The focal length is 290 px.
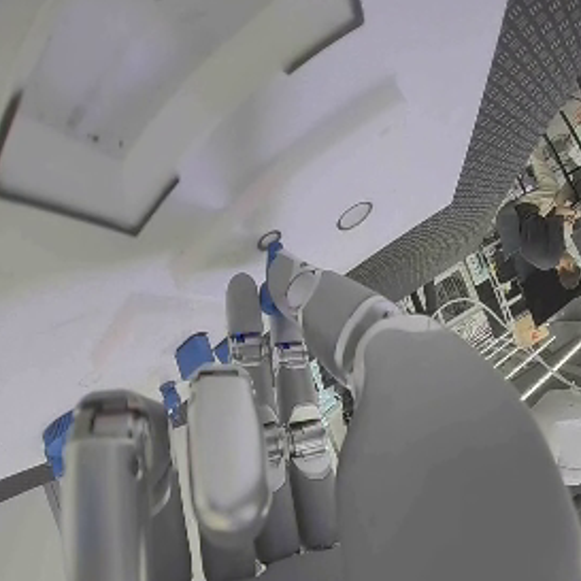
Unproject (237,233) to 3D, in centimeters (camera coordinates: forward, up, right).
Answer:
(12.5, 2.0, -2.3)

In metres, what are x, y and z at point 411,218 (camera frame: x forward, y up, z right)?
(0.215, 0.049, 0.092)

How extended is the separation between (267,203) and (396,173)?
7.6 centimetres

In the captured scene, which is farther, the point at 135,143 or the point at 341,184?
the point at 341,184

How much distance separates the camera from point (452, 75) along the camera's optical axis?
0.10 meters

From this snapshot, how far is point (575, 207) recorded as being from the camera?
126.3 centimetres

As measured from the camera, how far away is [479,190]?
0.24 m

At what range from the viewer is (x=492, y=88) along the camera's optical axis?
11.5 cm

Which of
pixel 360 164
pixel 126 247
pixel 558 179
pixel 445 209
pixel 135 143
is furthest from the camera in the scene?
pixel 558 179

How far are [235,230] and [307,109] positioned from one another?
0.05 m

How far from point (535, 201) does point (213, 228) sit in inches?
80.90

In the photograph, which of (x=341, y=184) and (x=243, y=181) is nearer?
(x=243, y=181)

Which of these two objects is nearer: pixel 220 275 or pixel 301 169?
pixel 301 169

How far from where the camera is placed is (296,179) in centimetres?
11.6

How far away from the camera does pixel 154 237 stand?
10.2 centimetres

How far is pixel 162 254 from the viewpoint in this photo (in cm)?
11.2

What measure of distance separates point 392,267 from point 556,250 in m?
1.74

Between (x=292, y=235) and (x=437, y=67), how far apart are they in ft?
0.29

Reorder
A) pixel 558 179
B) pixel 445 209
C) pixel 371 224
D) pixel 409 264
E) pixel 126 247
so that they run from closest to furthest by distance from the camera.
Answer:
pixel 126 247 < pixel 371 224 < pixel 445 209 < pixel 409 264 < pixel 558 179

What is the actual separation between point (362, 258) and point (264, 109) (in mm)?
164

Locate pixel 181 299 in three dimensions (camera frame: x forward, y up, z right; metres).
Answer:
(0.145, -0.002, -0.055)

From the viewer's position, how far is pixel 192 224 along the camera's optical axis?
0.352 feet

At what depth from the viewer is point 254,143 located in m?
0.09
